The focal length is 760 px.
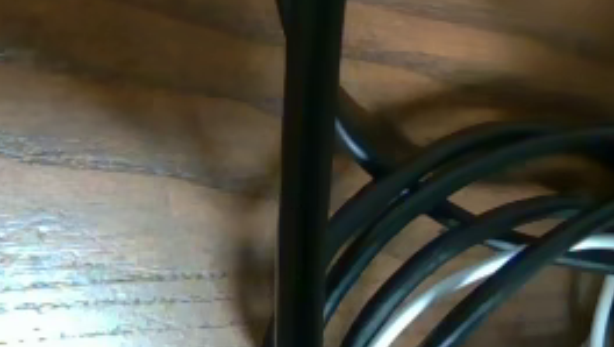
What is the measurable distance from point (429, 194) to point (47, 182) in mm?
68

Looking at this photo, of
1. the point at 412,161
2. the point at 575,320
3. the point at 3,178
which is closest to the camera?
the point at 3,178

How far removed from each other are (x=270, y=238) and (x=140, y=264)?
0.080 ft

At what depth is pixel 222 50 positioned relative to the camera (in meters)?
0.128

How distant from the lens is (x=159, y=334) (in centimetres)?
13.9

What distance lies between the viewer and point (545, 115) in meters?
0.156

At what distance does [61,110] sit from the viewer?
0.121 meters

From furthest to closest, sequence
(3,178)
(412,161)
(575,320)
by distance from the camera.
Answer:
(575,320)
(412,161)
(3,178)

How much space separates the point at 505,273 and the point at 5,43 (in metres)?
0.099

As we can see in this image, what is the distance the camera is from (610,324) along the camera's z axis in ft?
0.574

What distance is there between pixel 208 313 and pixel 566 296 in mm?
86

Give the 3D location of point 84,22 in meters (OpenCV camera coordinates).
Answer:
(-0.034, -0.023, 0.119)

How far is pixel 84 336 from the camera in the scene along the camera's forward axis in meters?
0.134

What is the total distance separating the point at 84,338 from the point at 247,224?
3.6 centimetres

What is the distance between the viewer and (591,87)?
0.157m

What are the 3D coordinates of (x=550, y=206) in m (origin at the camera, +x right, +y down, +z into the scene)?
(0.050, 0.007, 0.155)

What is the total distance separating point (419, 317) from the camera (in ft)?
0.523

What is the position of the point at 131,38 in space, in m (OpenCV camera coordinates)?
(-0.028, -0.021, 0.122)

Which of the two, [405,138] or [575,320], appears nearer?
[405,138]

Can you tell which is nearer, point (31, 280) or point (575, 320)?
point (31, 280)

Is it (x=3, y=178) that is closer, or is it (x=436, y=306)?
(x=3, y=178)

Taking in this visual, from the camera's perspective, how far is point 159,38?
4.85 inches
